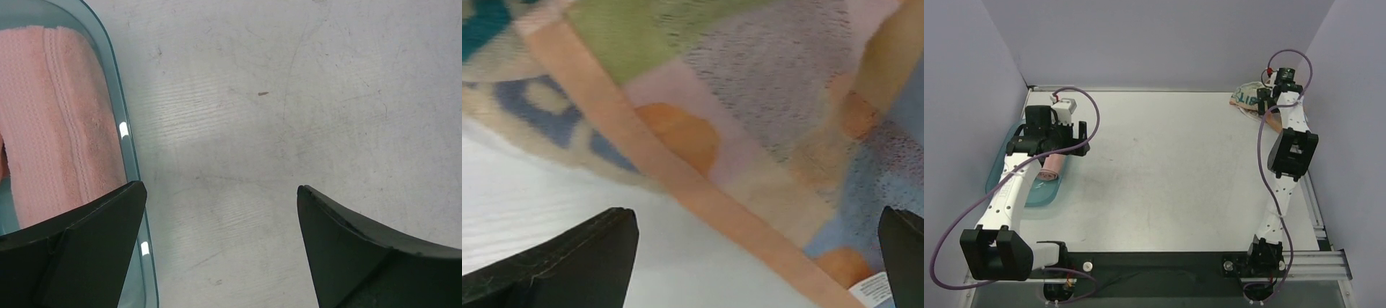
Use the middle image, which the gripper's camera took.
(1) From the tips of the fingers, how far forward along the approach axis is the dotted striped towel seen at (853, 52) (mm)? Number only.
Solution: 62
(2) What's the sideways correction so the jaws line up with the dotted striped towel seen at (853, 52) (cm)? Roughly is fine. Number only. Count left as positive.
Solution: -4
